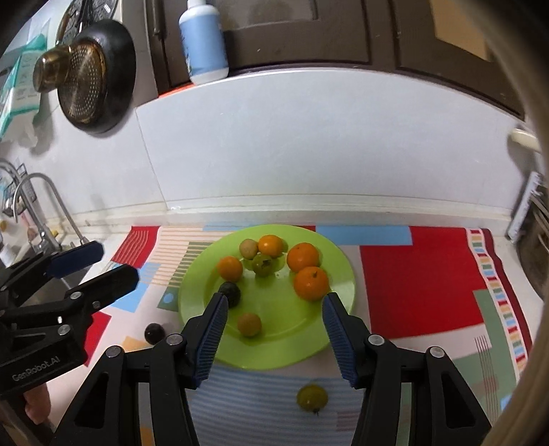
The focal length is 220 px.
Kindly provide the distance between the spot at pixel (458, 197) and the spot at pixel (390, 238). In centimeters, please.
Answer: 15.8
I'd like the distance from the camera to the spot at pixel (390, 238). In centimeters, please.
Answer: 30.3
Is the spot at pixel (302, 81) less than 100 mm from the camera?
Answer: nope
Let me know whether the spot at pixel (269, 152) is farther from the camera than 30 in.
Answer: nope
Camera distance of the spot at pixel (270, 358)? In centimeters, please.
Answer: 18.1
